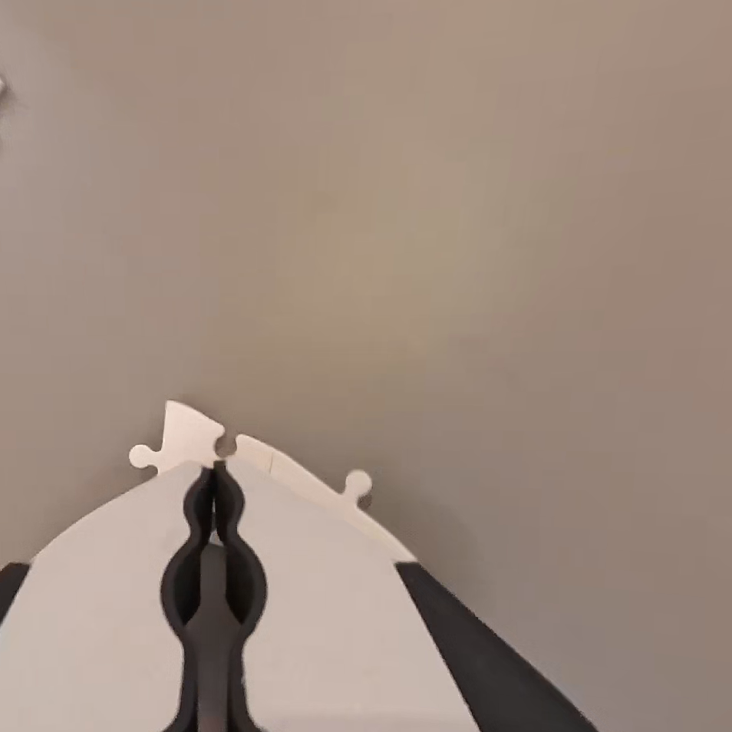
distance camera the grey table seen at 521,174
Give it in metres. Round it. Around 0.16 metres
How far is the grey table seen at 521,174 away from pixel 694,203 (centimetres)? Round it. Around 3 centimetres
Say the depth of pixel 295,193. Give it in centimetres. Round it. Around 16 centimetres
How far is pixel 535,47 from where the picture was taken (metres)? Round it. Around 0.17 metres
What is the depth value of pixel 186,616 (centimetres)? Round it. Around 9 centimetres
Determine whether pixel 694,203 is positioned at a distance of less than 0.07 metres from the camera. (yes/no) No
